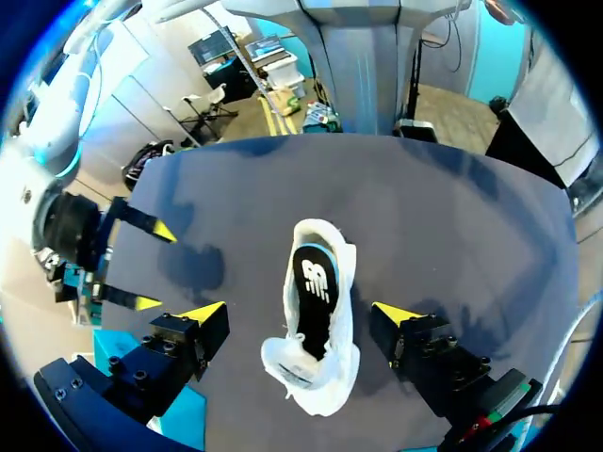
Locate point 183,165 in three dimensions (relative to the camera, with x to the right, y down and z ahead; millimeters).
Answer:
(-381, -213, 545)

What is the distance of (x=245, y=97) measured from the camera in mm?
2054

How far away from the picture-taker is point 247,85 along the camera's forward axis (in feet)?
6.242

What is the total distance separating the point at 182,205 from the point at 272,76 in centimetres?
165.6

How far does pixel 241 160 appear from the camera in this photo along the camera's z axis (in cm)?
46.4

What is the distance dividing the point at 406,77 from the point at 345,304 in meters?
0.763

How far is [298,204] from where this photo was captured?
1.233 ft

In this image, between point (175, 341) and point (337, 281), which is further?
point (337, 281)

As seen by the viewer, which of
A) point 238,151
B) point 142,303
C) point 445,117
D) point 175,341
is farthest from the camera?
point 445,117

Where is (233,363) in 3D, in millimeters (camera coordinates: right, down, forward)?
(-126, 251, 298)

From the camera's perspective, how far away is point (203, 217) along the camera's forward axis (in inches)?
17.14

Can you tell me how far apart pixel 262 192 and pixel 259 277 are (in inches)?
6.91

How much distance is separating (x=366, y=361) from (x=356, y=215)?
0.246m

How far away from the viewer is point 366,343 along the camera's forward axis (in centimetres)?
26.0

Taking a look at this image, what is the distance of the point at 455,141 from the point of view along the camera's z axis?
3.617ft

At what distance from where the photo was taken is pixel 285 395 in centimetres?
25.6

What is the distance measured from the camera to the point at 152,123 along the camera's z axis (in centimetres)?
138.5

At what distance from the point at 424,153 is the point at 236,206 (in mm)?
421

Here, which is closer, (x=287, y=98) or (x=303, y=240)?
(x=303, y=240)

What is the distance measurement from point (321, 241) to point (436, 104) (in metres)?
2.027

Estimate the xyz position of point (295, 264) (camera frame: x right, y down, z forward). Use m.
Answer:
(-0.006, 0.042, 0.245)

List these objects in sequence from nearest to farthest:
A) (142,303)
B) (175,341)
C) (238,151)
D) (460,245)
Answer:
(175,341) → (142,303) → (460,245) → (238,151)

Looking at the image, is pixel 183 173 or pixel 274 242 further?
pixel 183 173
